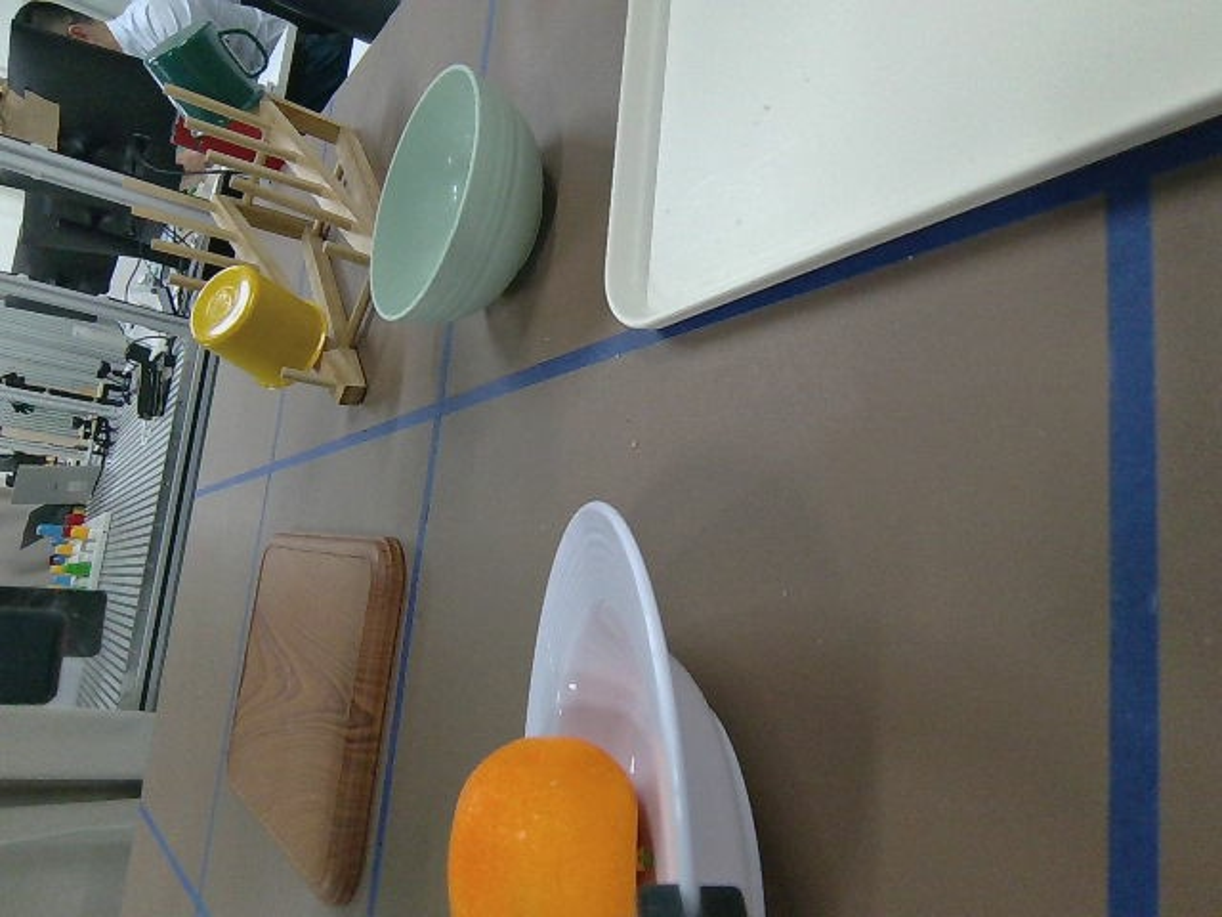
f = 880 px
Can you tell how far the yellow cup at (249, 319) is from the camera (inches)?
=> Approximately 24.3 in.
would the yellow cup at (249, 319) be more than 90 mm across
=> No.
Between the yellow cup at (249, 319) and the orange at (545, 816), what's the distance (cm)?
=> Approximately 47.8 cm.
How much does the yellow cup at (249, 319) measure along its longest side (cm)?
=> Approximately 9.4 cm.
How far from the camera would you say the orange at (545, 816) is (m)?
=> Approximately 0.252 m.
